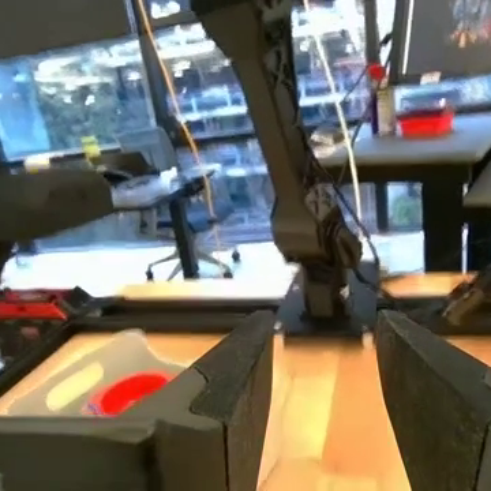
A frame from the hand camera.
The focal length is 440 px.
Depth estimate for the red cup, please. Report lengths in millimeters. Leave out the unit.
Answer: 376
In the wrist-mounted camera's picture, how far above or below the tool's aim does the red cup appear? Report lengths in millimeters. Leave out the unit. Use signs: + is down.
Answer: +184
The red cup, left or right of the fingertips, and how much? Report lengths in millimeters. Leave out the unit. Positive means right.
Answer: -137
